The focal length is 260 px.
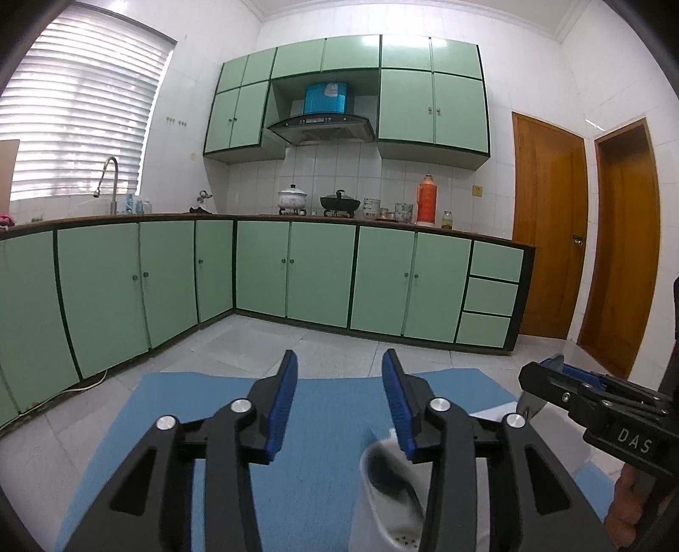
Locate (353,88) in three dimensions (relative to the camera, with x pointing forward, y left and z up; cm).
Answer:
(170.2, -11.8, 168.1)

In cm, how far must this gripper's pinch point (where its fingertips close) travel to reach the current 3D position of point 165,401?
27.9

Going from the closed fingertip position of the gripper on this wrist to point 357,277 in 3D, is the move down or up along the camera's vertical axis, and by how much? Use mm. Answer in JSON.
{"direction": "up", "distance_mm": 109}

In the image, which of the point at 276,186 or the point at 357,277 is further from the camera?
the point at 276,186

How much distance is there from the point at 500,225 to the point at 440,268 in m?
0.862

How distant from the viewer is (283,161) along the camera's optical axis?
2141 mm

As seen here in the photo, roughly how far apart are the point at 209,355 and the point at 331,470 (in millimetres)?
1307

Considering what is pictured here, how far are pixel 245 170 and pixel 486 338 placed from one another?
253.2 centimetres

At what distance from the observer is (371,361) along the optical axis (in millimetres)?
1421

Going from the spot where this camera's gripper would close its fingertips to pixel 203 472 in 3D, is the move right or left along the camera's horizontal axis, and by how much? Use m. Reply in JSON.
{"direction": "left", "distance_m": 0.127}

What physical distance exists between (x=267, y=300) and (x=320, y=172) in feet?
3.831

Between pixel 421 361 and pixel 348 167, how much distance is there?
1.609 m

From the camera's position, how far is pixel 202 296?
1563mm

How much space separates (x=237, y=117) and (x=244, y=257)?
121.6 centimetres

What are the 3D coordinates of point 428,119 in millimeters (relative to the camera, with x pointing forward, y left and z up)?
(1394, -591, 1124)

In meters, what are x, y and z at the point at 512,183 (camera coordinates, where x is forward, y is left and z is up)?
(1.687, -1.441, 0.880)

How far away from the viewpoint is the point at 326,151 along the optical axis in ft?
6.664

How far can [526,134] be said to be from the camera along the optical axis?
153.7 centimetres

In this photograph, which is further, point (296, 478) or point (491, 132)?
point (491, 132)

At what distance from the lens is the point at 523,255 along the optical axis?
1.338 meters

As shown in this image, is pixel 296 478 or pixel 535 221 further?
pixel 535 221

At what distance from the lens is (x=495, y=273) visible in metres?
1.413

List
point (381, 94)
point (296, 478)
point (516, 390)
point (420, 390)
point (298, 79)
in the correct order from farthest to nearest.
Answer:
1. point (298, 79)
2. point (381, 94)
3. point (516, 390)
4. point (296, 478)
5. point (420, 390)

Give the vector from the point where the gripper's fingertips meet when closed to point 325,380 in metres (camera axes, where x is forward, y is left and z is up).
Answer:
(0.237, 0.020, -0.100)

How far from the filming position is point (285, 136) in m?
1.874

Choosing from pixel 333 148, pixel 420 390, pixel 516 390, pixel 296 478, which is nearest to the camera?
pixel 420 390

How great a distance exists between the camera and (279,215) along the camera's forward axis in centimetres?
171.0
